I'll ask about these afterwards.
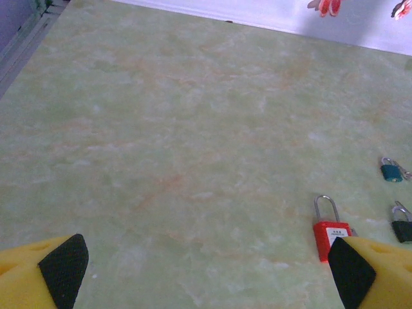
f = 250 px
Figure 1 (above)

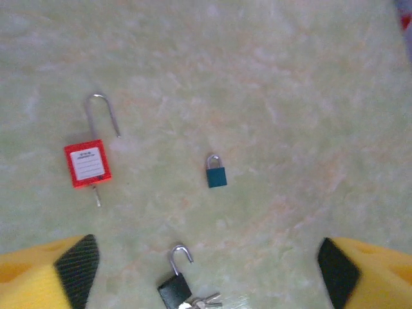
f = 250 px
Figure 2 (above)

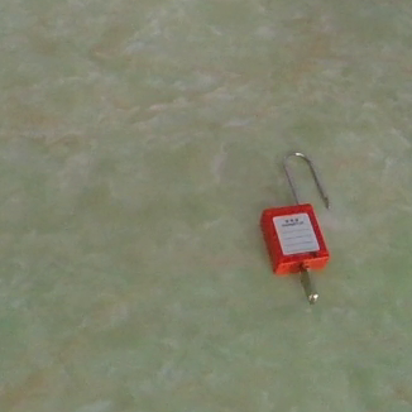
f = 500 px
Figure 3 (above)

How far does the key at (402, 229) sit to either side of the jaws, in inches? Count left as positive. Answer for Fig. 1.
-10.1
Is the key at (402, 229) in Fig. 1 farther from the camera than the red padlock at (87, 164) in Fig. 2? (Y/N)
Y
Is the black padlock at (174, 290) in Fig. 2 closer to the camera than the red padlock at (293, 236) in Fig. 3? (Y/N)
Y
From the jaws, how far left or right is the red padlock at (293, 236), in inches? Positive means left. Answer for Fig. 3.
-2.7
